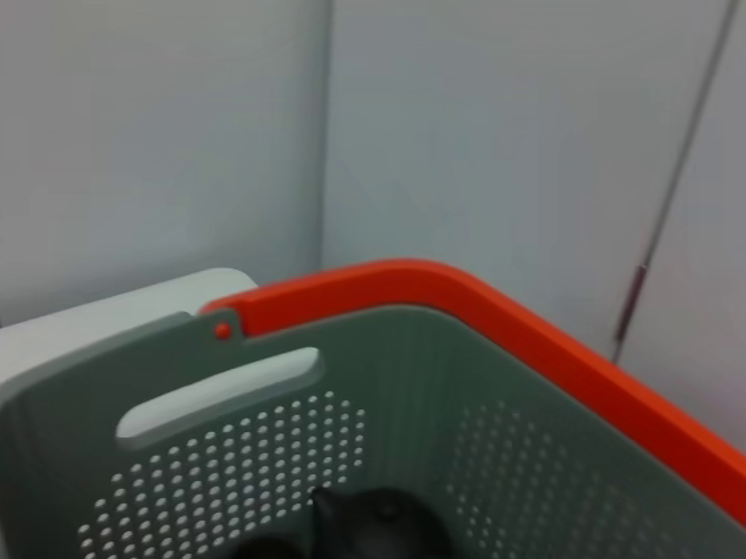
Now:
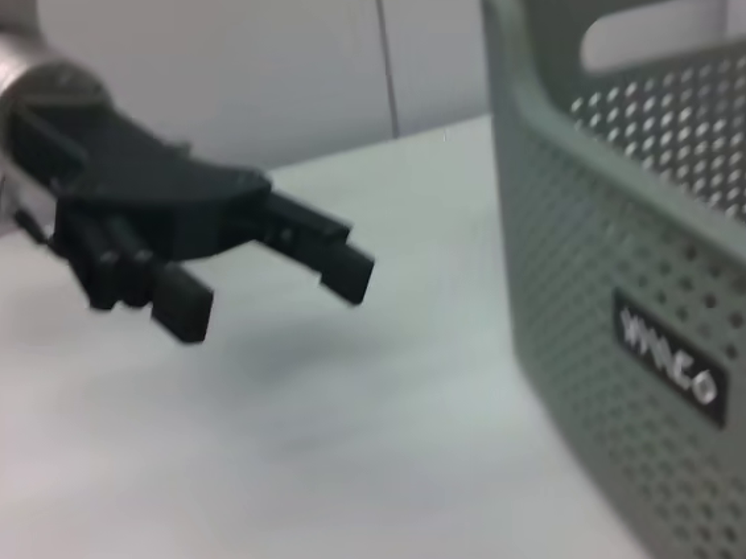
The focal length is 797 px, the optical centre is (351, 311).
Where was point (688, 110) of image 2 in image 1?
[234, 455]
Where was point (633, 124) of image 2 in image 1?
[181, 478]
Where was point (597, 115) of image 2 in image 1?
[143, 481]
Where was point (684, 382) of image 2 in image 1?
out of view
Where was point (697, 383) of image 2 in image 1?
out of view
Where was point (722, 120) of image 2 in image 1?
[267, 456]
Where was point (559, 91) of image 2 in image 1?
[98, 474]
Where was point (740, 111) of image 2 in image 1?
[282, 447]
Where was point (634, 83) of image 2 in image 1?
[178, 448]
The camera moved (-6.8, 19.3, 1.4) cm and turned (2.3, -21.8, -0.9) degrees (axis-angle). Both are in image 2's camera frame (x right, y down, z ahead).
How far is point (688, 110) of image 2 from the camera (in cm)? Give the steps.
In image 1: (234, 455)
Lens distortion: small
With the camera's turn undone = (234, 455) rotated by (-2.3, 21.8, 0.9) degrees = (539, 492)
Shift in y = 492 - 110 = 382 px
Pixels from centre = 492 - 311 = 181 px
Depth = (focal length * move down - pixels from centre * move ahead) / shift = (797 * 19.3 - 181 * 1.4) / 382 = (15382.1 - 253.4) / 382 = 15128.7 / 382 = 39.6 cm
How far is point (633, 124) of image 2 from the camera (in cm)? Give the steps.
In image 1: (181, 478)
Lens distortion: small
With the camera's turn undone = (181, 478) rotated by (-2.3, 21.8, 0.9) degrees = (485, 510)
Shift in y = 510 - 124 = 386 px
Pixels from centre = 510 - 311 = 199 px
Depth = (focal length * move down - pixels from centre * move ahead) / shift = (797 * 19.3 - 199 * 1.4) / 386 = (15382.1 - 278.6) / 386 = 15103.5 / 386 = 39.1 cm
